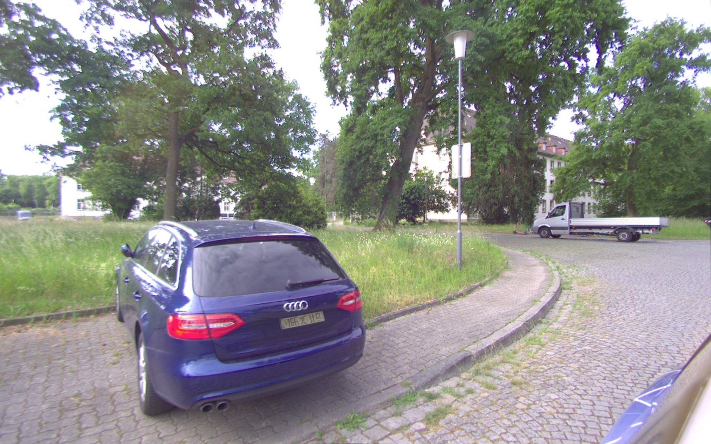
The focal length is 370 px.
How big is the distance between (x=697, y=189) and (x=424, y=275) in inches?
2308

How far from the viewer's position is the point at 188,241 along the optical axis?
2.91 meters

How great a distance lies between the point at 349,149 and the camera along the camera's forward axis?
64.8 ft

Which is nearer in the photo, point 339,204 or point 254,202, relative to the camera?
point 339,204

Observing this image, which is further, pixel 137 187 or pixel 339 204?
pixel 137 187

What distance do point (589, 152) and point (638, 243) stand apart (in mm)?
28873

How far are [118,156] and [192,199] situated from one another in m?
13.6

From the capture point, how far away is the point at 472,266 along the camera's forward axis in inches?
336

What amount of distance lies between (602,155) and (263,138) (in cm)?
3935

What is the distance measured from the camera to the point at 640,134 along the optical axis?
124 feet

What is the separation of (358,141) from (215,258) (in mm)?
16796

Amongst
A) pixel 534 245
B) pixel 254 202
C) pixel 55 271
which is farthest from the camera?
pixel 254 202

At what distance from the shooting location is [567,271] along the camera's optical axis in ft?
33.6

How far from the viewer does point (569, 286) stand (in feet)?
26.2

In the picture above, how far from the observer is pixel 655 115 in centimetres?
3878

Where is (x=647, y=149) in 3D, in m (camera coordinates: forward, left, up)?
(38.46, -31.07, 6.85)

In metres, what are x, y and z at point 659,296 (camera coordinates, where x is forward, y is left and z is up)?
(6.74, -5.65, -1.38)

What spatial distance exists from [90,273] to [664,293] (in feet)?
34.9

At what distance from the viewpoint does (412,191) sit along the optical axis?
135 feet

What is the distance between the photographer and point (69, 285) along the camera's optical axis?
229 inches

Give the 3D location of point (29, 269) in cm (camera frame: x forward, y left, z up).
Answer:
(592, 518, -81)

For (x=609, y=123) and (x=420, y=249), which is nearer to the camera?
(x=420, y=249)

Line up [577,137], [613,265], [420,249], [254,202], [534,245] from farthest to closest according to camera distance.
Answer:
[577,137] → [254,202] → [534,245] → [613,265] → [420,249]
